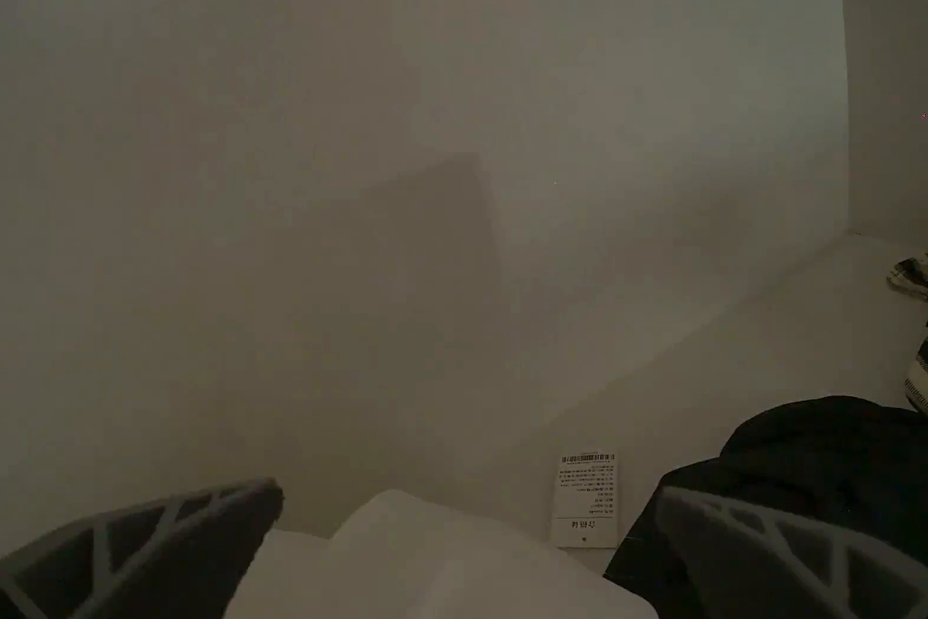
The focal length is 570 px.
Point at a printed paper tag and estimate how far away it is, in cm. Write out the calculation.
Position in the image: (589, 498)
Edge pixels: (552, 501), (618, 500)
Size in pixels = √((618 - 552)² + (501 - 500)²) = 66 px
Real size ≈ 5.2 cm
Depth = focal length × real size / size in pixels = 570 × 5.2 / 66 = 44.9 cm
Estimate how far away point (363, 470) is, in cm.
45.8
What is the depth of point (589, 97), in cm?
44.9
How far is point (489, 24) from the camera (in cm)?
39.2
